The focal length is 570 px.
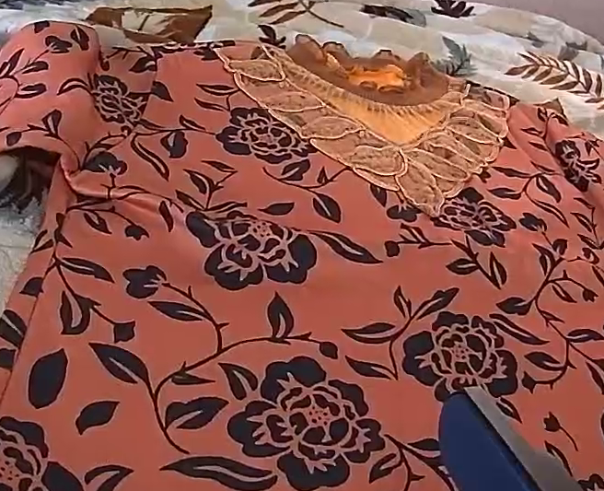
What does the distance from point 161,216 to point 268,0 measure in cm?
37.0

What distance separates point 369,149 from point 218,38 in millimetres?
192

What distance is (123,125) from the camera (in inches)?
14.98

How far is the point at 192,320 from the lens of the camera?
29.3 cm

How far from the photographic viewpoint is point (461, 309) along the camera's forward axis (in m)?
0.338

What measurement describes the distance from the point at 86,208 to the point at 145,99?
13.8 cm

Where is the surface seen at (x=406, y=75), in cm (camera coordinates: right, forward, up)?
(10.6, 52.9, 16.2)

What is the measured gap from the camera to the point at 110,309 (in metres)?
0.283

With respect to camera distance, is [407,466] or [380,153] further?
[380,153]

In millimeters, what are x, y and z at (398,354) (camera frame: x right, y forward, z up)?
(55, 311, -60)

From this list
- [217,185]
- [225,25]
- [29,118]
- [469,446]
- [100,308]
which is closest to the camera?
[469,446]

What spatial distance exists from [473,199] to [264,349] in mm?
220

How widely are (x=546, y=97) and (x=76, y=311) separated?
0.542 meters

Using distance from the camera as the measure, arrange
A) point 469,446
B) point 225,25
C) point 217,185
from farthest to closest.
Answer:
1. point 225,25
2. point 217,185
3. point 469,446

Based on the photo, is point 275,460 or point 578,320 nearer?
point 275,460

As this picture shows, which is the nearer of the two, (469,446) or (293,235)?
(469,446)

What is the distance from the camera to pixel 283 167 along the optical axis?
40.7 cm

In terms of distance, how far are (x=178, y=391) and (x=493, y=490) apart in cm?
19.6

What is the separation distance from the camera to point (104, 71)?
1.433 ft

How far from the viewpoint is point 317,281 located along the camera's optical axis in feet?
1.087

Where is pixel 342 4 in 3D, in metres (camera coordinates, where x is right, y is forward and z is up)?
(0.057, 0.646, 0.291)

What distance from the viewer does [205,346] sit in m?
0.284

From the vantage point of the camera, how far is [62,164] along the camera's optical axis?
0.327 meters
